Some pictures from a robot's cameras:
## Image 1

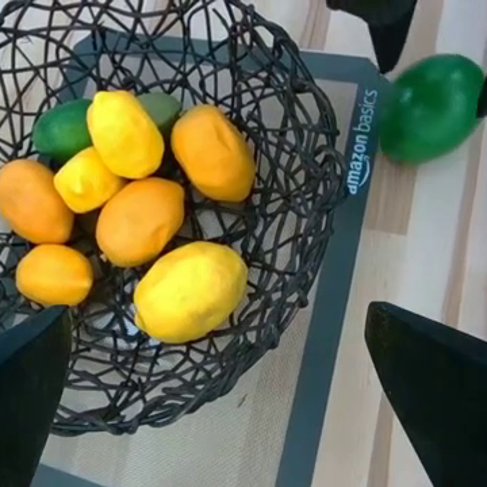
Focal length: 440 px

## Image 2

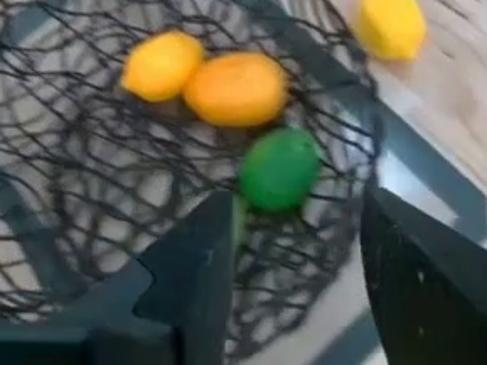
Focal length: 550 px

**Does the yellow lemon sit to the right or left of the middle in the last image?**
right

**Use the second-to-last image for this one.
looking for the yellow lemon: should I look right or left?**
left

